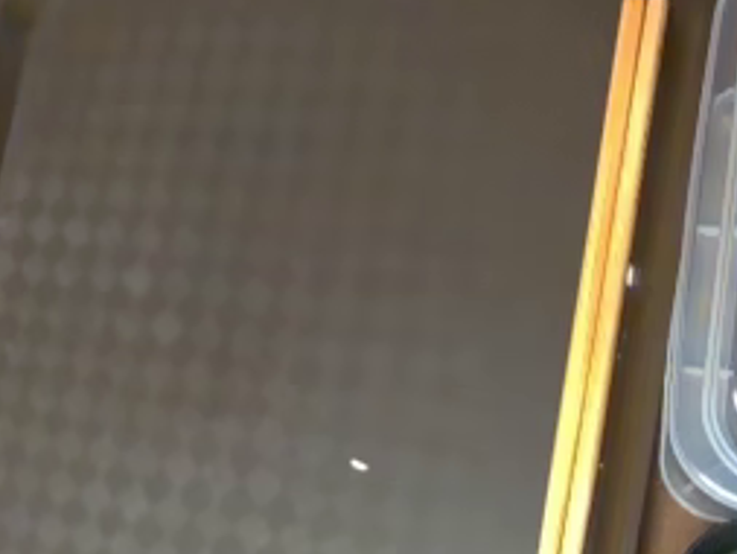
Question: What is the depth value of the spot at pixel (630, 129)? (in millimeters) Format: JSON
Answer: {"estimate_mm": 326}

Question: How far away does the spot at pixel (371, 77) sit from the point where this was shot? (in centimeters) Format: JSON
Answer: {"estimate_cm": 36.4}

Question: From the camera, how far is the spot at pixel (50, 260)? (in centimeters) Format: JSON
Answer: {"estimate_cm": 39.2}

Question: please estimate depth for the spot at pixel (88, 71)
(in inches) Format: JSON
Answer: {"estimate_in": 16.0}

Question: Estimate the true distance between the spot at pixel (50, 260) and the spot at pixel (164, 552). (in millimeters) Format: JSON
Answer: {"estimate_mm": 133}

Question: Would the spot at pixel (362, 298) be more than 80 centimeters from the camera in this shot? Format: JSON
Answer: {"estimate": false}

